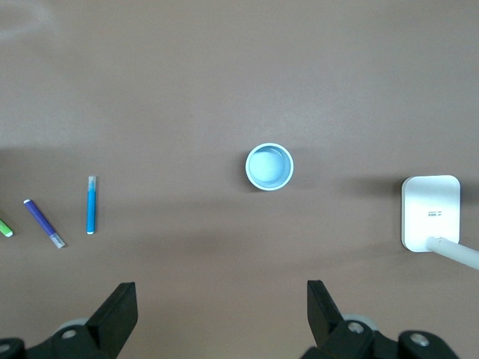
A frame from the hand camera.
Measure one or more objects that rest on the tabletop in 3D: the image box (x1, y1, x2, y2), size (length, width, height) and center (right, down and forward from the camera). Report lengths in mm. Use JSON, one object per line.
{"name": "light blue cup", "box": [245, 143, 293, 191], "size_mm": [92, 89, 85], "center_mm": [60, -28, 602]}

